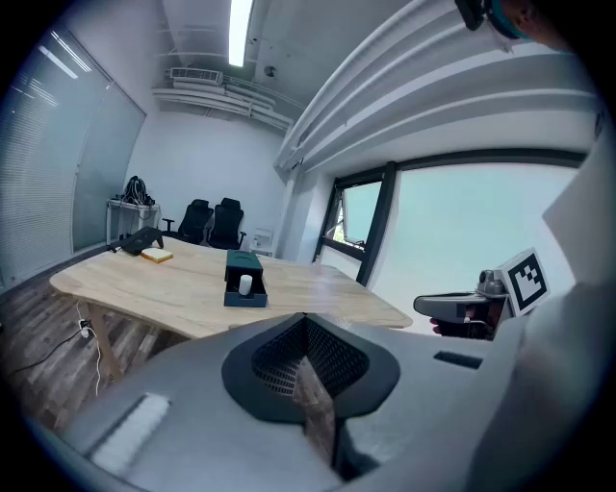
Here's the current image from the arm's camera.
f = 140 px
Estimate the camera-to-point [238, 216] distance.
From the lens, point [238, 216] is about 2.45 metres away.
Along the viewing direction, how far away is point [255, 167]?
Seen from the camera, point [255, 167] lies at a depth of 2.50 metres.
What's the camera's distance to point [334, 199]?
Seen from the camera, point [334, 199] lies at a depth of 1.99 metres.
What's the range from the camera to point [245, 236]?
Seen from the camera, point [245, 236] lies at a depth of 2.71 metres.
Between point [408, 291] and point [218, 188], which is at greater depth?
From the camera's viewpoint, the farther of point [408, 291] and point [218, 188] is point [218, 188].
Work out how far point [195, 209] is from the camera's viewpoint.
The camera is separated from point [195, 209] by 2.07 metres.
